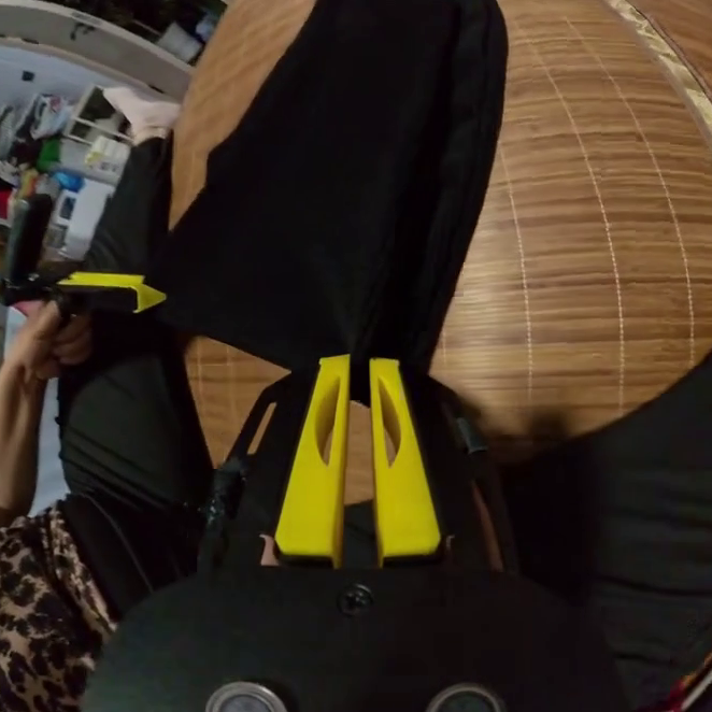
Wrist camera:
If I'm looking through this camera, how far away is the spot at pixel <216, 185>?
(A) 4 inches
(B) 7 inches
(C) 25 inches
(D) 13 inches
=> (D)
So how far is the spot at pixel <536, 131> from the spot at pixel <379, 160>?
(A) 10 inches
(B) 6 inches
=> (B)
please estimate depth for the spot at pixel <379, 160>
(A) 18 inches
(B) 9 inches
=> (B)
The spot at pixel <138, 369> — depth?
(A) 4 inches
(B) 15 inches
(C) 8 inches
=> (B)
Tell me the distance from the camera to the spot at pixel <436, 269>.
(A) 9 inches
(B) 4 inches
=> (A)
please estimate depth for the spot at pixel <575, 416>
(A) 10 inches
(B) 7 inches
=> (B)
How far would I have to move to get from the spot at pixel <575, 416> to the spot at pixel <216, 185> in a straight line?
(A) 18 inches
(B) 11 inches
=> (A)
